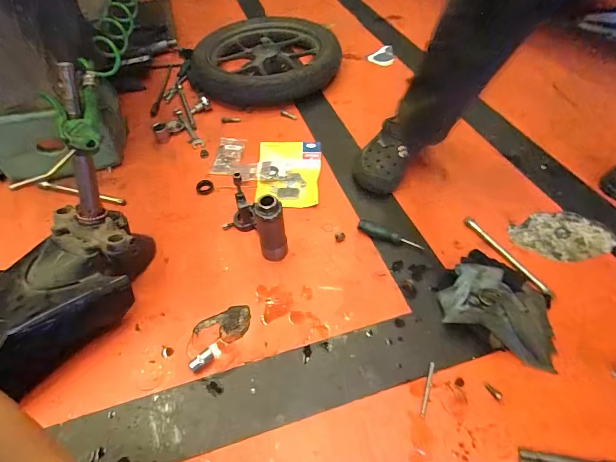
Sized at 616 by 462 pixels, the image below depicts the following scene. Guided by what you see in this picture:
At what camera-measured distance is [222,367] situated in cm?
59.4

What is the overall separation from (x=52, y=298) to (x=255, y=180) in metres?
0.478

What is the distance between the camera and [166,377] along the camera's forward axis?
581 mm

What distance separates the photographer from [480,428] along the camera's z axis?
1.753 feet

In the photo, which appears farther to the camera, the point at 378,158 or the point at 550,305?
the point at 378,158

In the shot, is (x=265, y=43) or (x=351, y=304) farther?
(x=265, y=43)

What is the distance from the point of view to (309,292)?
676mm

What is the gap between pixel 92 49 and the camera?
73.0cm

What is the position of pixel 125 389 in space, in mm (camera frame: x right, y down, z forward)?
(-296, 255, 570)

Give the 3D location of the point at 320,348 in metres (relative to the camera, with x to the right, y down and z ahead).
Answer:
(0.019, 0.196, 0.606)

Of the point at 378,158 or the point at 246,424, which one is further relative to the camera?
the point at 378,158

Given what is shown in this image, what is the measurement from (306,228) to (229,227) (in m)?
0.168

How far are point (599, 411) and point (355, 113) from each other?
0.874 m

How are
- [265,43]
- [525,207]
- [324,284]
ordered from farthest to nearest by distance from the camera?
[265,43], [525,207], [324,284]

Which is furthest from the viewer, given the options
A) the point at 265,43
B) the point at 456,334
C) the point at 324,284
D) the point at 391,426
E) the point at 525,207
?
the point at 265,43

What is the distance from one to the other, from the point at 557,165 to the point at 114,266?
104.6 centimetres

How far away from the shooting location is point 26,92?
2.645 ft

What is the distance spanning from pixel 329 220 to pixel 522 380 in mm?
432

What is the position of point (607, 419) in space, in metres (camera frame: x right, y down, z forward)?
(0.426, 0.267, 0.545)

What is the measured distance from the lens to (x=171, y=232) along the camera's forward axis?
2.539ft

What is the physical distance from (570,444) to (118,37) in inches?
44.40

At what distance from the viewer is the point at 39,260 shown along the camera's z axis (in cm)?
58.2

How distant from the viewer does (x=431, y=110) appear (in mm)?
776
